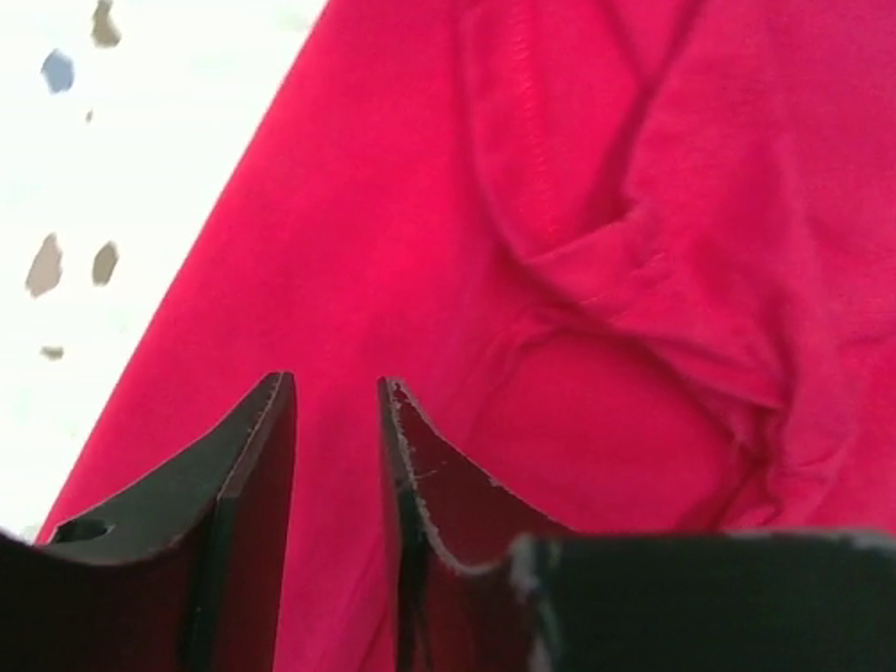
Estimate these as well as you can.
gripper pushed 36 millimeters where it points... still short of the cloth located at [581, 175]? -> yes
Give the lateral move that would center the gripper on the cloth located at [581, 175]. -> right by 0.064 meters
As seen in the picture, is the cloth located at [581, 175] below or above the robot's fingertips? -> above
